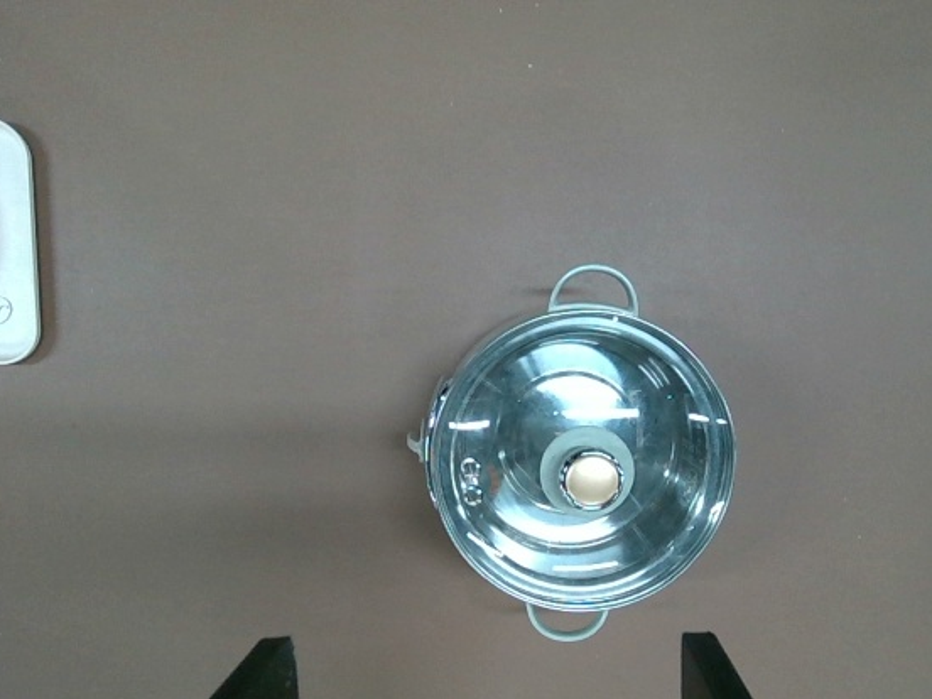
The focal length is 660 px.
> Ignore everything else; how wide is the pot @ (574, 446)?
24.7 cm.
> Roughly how far is the pot @ (574, 446) from the plate @ (12, 232) in the actual scene?
55.4 cm.
> Of the plate @ (12, 232) and the pot @ (574, 446), which sits deeper in the scene?
The plate.
